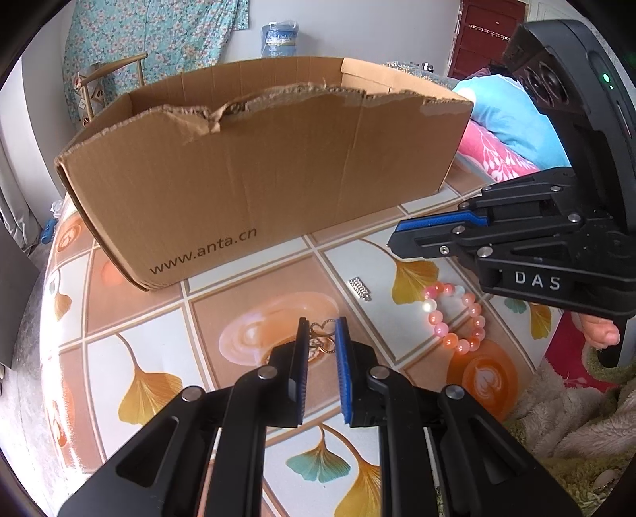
Can you tell how much farther the camera is from pixel column 329, row 405 than from pixel column 369, row 387? I need it in metres.

around 0.039 meters

Find the depth of pixel column 290, row 148. I need it in metres.

around 0.116 meters

depth check: pixel column 375, row 388 vs pixel column 435, row 382, which is farther

pixel column 435, row 382

